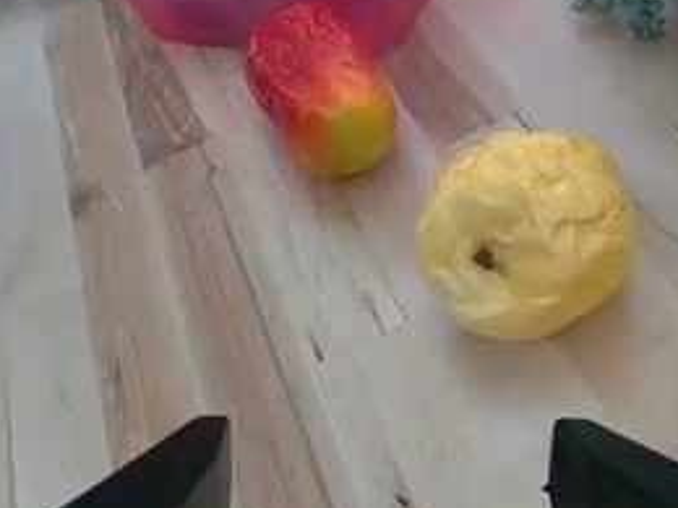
- What's the distance to the yellow fruit at (528, 233) from the camera position?
- 26.7 cm.
- What's the distance to the spot at (666, 298) from the camera position?
- 30.0 cm.
- What's the distance to the spot at (559, 9) from the camera position?
- 41.6 cm.
